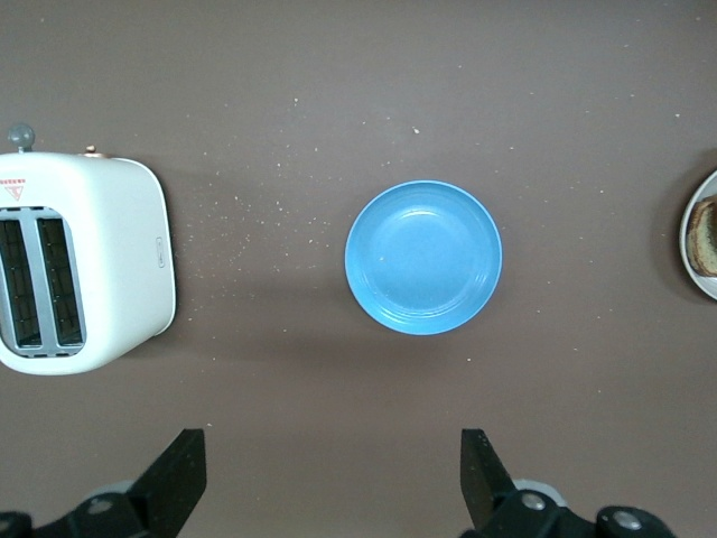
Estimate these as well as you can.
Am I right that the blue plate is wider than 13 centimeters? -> Yes.
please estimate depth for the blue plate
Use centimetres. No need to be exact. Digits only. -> 56
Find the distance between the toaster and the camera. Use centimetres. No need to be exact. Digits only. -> 41
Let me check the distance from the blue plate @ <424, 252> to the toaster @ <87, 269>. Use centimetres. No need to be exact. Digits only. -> 38
